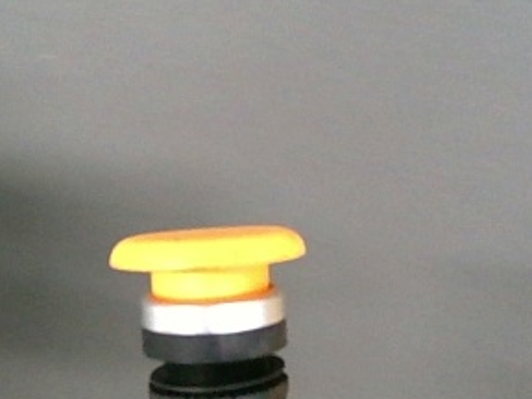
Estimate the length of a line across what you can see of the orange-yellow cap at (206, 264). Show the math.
True span ≈ 1.4 cm
Opposite edges: (205, 230), (209, 302)
Span in the image = √((209 - 205)² + (302 - 230)²) = 72 px
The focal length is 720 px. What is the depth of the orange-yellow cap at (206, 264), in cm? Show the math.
Depth = focal length · true span / span in the image = 720 · 1.4 / 72 = 14.0 cm
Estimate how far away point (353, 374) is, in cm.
35.1
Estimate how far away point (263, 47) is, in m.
0.32
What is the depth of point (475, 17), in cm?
30.0
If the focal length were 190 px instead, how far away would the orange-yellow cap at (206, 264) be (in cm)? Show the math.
Depth = focal length · true span / span in the image = 190 · 1.4 / 72 = 3.7 cm
